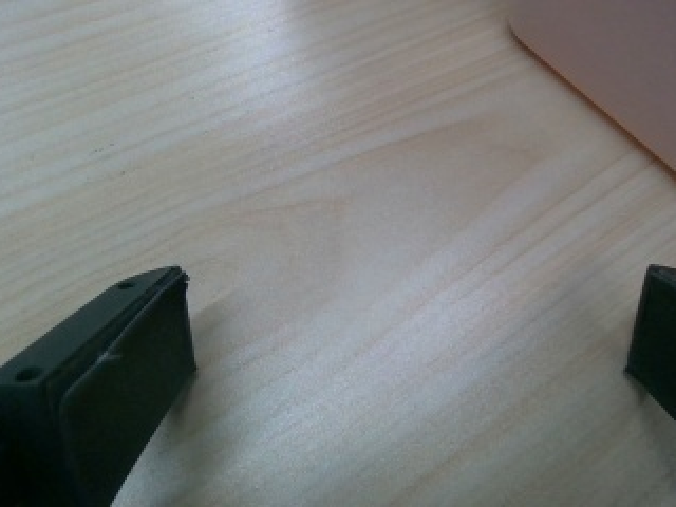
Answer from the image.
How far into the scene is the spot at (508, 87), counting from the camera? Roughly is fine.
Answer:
Roughly 131 mm from the viewpoint.
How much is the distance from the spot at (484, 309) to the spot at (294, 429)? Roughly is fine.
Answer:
48 mm or so.
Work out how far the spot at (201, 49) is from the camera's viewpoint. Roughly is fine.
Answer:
The spot at (201, 49) sits about 143 mm away.
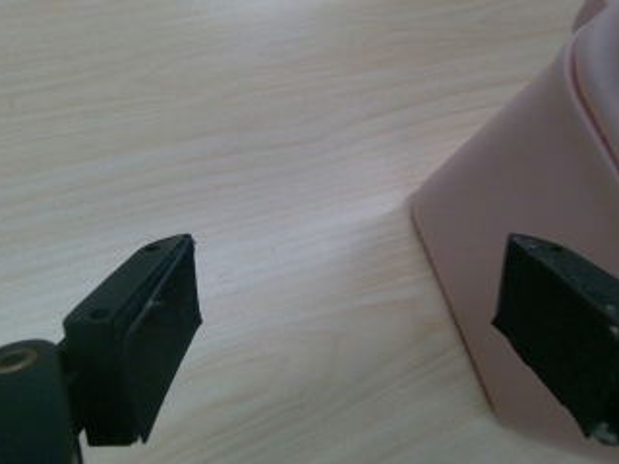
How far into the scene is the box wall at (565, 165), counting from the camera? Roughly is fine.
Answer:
Roughly 138 mm from the viewpoint.
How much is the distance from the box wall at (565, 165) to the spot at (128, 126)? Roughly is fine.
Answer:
204 mm or so.
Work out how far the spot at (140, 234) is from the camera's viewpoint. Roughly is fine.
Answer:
The spot at (140, 234) sits about 210 mm away.
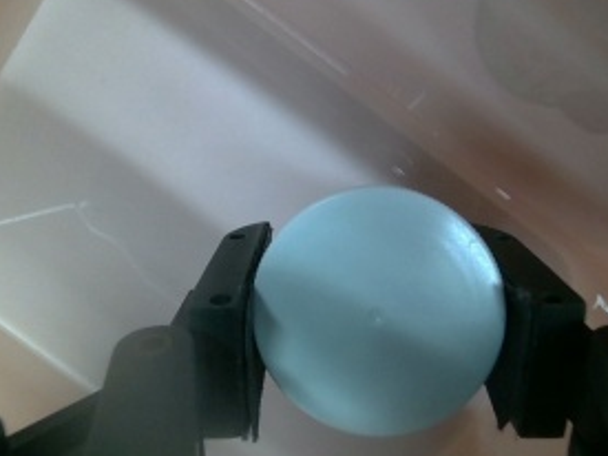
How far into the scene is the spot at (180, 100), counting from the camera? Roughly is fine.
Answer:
Roughly 160 mm from the viewpoint.
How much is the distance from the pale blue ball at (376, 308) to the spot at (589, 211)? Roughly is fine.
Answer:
114 mm or so.
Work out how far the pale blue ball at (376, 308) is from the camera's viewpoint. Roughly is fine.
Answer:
The pale blue ball at (376, 308) sits about 77 mm away.
